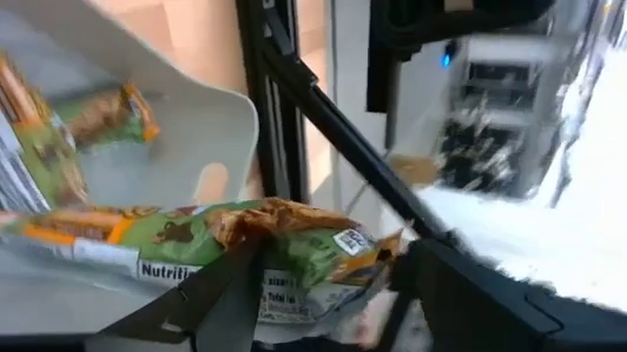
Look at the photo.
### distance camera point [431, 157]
460.0 centimeters.

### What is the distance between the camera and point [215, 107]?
23.8 centimeters.

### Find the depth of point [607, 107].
365.9 centimeters.

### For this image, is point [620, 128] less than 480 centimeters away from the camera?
Yes.

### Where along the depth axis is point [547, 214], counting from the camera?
376.6 centimeters.

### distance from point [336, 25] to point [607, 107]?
415.7 centimeters.

